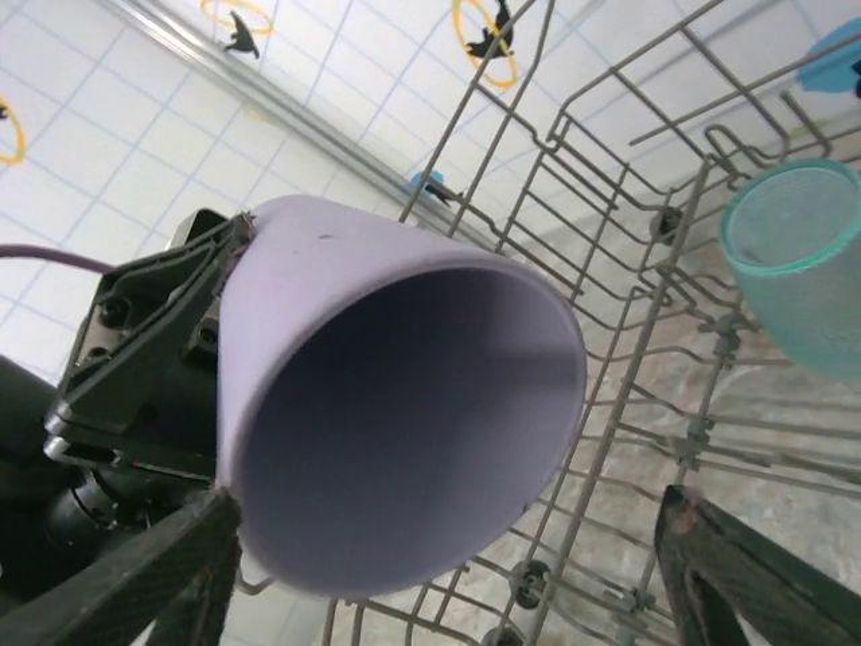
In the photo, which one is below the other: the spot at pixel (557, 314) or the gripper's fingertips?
the gripper's fingertips
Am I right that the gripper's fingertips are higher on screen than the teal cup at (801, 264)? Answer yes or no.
no
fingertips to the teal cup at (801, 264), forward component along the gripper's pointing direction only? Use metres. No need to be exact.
around 0.12 m
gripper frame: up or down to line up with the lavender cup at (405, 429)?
down
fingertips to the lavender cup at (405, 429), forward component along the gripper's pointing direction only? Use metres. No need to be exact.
around 0.07 m
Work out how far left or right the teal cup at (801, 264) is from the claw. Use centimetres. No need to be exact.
right 14 cm
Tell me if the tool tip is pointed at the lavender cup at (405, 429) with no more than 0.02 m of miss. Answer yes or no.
no
